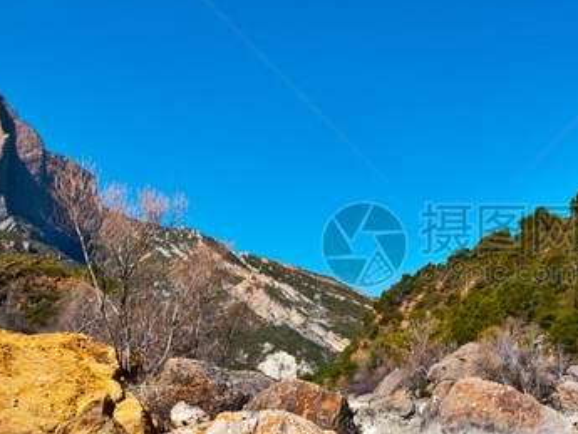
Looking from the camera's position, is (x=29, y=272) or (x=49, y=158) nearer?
(x=49, y=158)

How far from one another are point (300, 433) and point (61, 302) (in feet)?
102

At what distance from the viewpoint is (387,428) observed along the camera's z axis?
25745 millimetres

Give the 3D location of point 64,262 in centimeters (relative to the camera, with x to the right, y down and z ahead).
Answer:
(-1321, 305, 4331)

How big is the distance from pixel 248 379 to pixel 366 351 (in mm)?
51825

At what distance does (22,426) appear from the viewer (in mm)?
8685

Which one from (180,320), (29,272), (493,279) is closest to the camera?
(180,320)

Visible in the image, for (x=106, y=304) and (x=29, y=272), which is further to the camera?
(x=29, y=272)

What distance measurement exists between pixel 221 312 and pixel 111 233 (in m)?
13.4

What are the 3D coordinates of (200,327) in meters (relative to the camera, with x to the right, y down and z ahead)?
(-3.42, 4.86, 27.90)

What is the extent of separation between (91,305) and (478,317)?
30498 millimetres

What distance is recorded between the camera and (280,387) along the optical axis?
41.7 ft

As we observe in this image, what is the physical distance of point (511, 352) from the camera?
33437mm

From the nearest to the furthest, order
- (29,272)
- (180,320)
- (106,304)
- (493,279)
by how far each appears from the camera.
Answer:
(106,304), (180,320), (29,272), (493,279)

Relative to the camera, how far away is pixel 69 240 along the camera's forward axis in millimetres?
20688

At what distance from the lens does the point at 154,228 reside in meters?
19.4

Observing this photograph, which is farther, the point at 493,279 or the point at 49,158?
the point at 493,279

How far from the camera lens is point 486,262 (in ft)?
229

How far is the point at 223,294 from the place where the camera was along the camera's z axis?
29172 mm

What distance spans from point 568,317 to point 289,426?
36295mm

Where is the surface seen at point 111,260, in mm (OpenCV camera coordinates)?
(-4597, 1296, 18857)

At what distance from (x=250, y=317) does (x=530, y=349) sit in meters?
20.9

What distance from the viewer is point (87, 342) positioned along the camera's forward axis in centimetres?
1446
